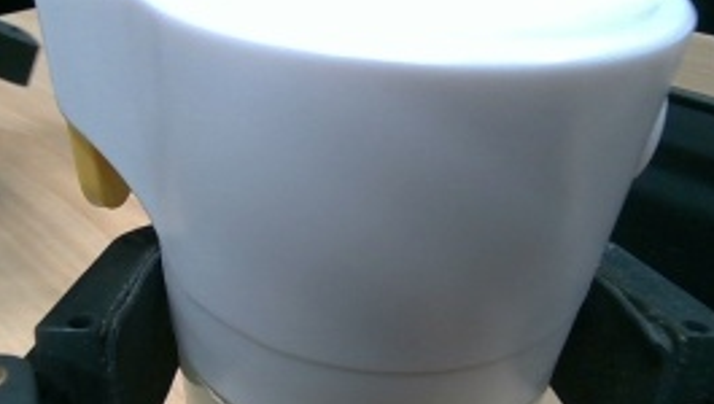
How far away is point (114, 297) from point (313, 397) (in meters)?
0.028

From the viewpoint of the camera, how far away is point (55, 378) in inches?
2.57

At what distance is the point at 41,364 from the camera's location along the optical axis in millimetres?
65

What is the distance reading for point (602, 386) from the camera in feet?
0.267

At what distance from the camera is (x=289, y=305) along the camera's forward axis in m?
0.062

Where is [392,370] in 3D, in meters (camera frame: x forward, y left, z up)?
(0.065, -0.004, -0.019)

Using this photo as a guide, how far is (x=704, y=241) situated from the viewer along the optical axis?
21.0cm

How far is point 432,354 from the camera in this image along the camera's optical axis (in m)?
0.065

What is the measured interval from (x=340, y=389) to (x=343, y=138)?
0.032 metres

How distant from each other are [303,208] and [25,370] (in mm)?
38

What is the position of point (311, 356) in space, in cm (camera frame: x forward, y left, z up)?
(6.5, 0.5, -1.7)

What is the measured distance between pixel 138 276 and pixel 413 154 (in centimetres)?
4.5

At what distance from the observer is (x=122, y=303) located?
0.071 m

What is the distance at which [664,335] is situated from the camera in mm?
72

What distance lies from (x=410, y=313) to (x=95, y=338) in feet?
0.118

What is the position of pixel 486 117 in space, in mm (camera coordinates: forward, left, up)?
(49, -10, 7)

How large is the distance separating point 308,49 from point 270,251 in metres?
0.021

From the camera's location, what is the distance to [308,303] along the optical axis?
6.1cm
